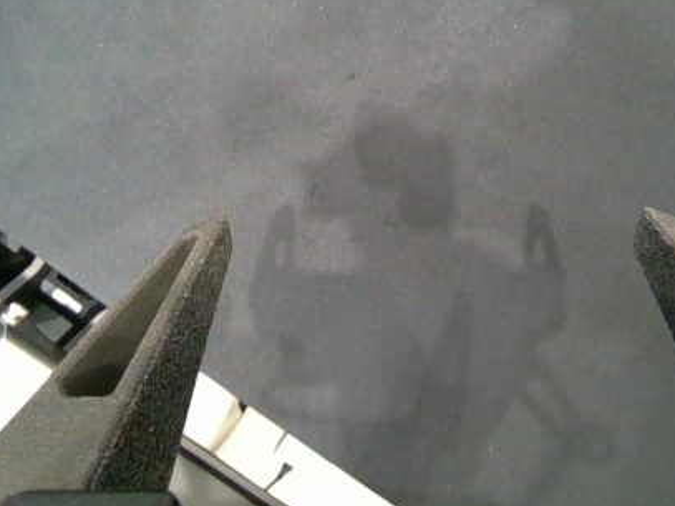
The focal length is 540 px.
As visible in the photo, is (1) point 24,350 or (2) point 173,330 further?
(1) point 24,350

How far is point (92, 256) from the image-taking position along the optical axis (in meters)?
0.23

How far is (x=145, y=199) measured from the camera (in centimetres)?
22.6

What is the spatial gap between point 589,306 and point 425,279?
6.9cm

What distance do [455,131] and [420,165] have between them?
19 millimetres

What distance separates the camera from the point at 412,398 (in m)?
0.23

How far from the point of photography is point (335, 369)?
9.10 inches

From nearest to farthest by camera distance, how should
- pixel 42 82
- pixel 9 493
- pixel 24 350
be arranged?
pixel 9 493
pixel 42 82
pixel 24 350

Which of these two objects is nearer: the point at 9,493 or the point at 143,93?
the point at 9,493

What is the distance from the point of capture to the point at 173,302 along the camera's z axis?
0.320 feet

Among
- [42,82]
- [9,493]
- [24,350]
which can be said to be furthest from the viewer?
[24,350]

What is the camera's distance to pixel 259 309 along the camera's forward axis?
9.05 inches

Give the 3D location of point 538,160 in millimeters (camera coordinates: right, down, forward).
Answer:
(79, -36, 204)

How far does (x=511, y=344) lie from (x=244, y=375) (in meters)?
0.12

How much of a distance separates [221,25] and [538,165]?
0.13 meters

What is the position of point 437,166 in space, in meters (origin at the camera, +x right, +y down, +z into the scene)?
(0.040, -0.034, 0.210)

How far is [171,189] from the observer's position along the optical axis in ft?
0.74

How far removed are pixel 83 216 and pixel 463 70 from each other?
6.44 inches

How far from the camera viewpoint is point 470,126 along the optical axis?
0.673ft

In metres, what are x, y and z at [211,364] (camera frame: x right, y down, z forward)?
(-0.053, 0.048, 0.237)

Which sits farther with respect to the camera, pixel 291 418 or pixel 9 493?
pixel 291 418

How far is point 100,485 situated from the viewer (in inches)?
2.72

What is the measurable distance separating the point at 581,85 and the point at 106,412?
193 mm
